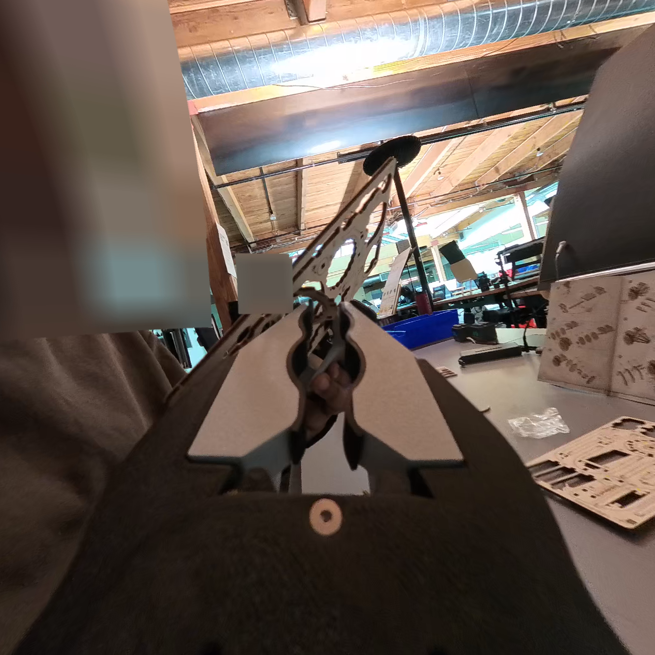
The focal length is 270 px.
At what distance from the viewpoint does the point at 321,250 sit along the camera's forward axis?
0.414 feet

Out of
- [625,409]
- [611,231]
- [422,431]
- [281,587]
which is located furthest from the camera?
[611,231]

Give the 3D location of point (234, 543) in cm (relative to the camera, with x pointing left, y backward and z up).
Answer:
(1.6, -4.6, -3.7)

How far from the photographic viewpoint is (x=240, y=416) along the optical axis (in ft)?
0.240

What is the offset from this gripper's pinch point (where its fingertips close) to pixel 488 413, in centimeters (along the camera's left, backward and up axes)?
(-24.1, -26.0, -14.4)

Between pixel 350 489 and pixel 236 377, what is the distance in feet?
0.997

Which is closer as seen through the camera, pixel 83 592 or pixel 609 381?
pixel 83 592

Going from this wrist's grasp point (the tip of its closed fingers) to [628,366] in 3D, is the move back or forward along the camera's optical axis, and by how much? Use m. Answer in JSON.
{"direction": "forward", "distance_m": 0.199}

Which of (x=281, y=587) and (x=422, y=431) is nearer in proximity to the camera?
(x=281, y=587)

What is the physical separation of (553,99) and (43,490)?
4195 mm

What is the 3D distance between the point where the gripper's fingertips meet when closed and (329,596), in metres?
0.124

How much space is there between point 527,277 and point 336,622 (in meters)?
3.660

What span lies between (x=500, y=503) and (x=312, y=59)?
260.9 centimetres

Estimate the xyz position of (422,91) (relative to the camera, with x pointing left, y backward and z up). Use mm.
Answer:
(-863, -2487, 2135)

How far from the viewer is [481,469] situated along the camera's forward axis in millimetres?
62

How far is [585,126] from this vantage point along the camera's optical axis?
0.512 m

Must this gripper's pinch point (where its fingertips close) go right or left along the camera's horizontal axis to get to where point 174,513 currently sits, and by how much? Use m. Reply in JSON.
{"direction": "left", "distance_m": 0.030}

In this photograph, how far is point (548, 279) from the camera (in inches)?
19.82

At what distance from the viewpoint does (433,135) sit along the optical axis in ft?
12.706

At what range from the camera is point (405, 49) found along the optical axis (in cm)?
196.1

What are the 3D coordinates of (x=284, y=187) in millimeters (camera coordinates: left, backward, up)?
(778, -4915, 2499)

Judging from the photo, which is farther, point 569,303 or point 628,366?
point 569,303

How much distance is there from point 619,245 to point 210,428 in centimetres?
57.7

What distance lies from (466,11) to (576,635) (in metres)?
3.062

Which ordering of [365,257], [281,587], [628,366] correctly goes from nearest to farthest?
1. [281,587]
2. [365,257]
3. [628,366]

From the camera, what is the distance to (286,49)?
1.807m

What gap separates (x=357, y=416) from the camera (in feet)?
0.242
